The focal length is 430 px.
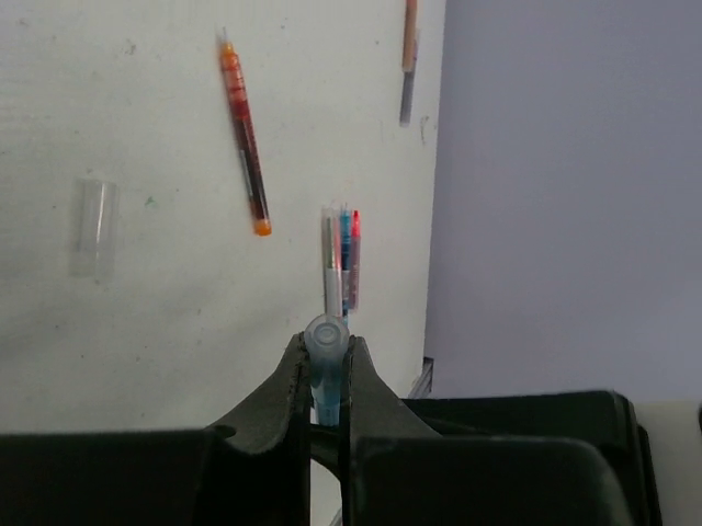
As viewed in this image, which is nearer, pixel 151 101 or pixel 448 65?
pixel 151 101

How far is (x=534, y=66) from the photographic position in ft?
2.196

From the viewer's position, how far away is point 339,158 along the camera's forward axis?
0.385 meters

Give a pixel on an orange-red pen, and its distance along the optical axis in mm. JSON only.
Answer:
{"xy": [242, 149], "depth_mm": 258}

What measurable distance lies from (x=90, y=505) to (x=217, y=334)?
243 mm

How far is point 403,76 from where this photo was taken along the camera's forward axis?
0.511 m

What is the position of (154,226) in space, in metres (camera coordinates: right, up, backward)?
(-0.100, 0.020, -0.209)

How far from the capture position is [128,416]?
0.683ft

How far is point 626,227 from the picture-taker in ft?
2.197

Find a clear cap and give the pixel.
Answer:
[95,225]

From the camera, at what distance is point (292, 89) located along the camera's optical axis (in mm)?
303

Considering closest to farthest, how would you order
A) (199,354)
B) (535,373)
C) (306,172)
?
(199,354), (306,172), (535,373)

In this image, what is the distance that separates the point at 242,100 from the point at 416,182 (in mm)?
404

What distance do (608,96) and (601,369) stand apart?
44.7 centimetres

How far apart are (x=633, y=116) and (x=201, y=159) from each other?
0.661 meters

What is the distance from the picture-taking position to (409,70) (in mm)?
516

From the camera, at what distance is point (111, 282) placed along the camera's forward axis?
19.1cm

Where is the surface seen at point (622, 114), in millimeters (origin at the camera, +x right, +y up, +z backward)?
(399, 230, -638)

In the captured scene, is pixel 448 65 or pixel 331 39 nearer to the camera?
pixel 331 39
